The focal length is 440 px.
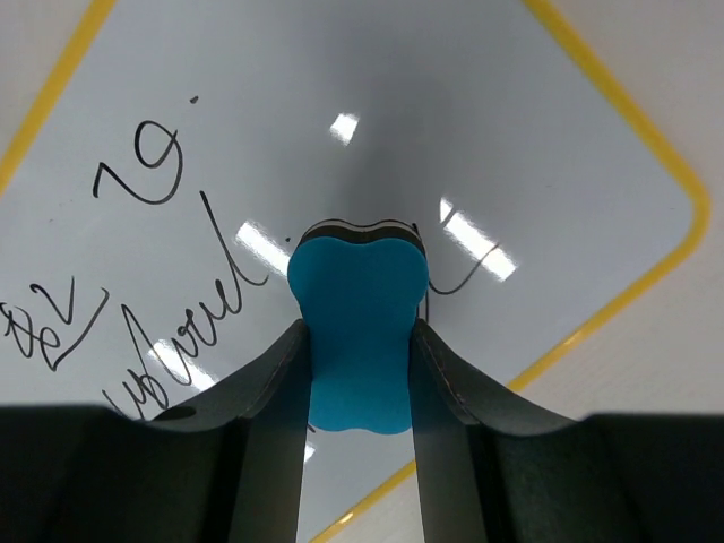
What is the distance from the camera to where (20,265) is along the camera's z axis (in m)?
0.177

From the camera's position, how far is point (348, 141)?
0.156 metres

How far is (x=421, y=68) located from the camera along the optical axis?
14.7 cm

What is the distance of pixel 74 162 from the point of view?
0.531 feet

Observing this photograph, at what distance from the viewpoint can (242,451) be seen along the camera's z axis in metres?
0.062

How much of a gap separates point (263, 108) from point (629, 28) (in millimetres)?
123

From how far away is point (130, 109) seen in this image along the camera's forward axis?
15.5cm

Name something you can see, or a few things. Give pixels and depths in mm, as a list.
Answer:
- blue eraser (356, 334): 133 mm

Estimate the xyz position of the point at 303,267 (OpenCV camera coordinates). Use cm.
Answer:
(-1.7, -0.3, 12.5)

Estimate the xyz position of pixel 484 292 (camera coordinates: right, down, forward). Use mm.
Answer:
(48, 6, 175)

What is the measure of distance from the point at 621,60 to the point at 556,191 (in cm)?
4.6

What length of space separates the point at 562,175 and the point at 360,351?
96 millimetres

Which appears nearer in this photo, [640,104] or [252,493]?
[252,493]

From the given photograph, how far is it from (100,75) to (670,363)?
0.810 feet

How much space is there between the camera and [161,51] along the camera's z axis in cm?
14.8

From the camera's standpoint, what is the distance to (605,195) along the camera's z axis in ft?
0.525

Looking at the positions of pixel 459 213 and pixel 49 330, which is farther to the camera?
pixel 49 330
